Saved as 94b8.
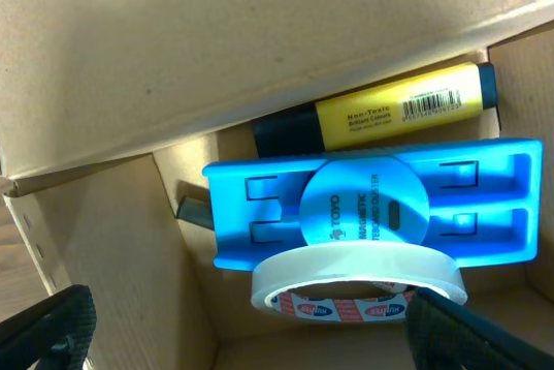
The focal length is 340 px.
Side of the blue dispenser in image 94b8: right.
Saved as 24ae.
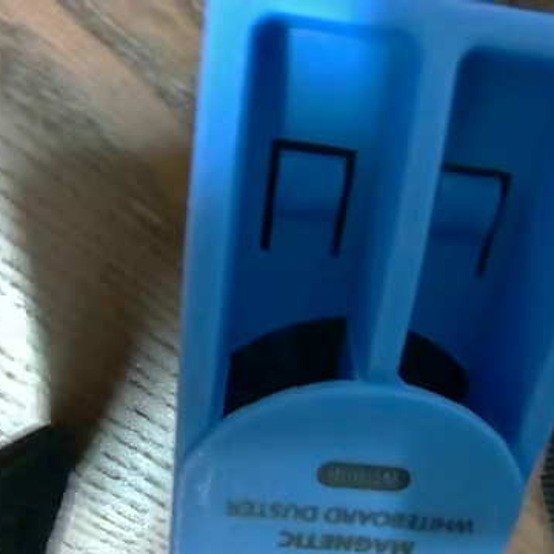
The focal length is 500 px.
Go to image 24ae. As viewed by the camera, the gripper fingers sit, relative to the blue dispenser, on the left.
